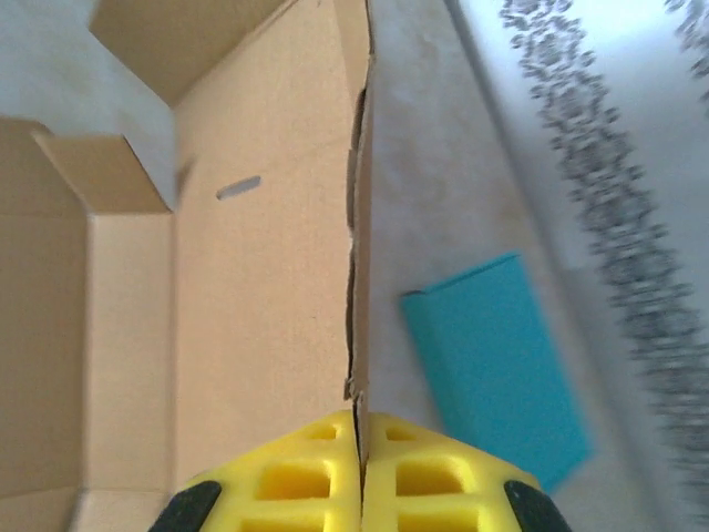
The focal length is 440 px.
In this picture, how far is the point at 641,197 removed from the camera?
1.346ft

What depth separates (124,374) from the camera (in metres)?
0.219

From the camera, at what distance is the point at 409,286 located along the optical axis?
1.223ft

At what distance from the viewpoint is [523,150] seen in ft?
1.607

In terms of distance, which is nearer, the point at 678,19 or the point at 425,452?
the point at 425,452

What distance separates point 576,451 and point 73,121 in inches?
18.43

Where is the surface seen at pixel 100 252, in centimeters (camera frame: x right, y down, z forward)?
(-13.4, -1.0, 22.7)

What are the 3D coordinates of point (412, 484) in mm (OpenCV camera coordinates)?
(10, 36, 72)

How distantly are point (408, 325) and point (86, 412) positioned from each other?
0.229 metres

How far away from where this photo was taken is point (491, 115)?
0.490 metres

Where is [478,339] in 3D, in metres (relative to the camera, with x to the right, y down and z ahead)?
(0.101, 0.057, 0.357)

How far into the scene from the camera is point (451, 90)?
458mm

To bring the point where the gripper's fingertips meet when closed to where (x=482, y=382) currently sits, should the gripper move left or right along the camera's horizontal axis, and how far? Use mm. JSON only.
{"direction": "right", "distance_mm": 102}

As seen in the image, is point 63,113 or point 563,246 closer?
point 63,113

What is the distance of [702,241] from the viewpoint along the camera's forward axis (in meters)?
0.381

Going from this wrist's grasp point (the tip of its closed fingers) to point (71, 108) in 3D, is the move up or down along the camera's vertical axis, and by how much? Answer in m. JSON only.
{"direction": "up", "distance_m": 0.138}

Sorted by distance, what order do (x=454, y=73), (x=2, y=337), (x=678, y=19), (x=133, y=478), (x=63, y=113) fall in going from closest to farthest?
(x=2, y=337) → (x=133, y=478) → (x=63, y=113) → (x=678, y=19) → (x=454, y=73)

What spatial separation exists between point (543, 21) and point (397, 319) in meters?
0.340

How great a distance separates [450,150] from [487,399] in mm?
241

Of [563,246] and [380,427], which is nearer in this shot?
[380,427]

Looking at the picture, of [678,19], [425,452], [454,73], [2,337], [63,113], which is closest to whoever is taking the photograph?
[425,452]

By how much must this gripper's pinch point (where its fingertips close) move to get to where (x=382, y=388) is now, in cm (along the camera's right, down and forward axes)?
(2.1, 5.6, 24.3)

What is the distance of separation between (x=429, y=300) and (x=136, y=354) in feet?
0.686

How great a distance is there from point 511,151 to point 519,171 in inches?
0.96

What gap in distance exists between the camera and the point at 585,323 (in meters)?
0.486

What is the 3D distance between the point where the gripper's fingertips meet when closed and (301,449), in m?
0.023

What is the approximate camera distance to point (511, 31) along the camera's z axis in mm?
465
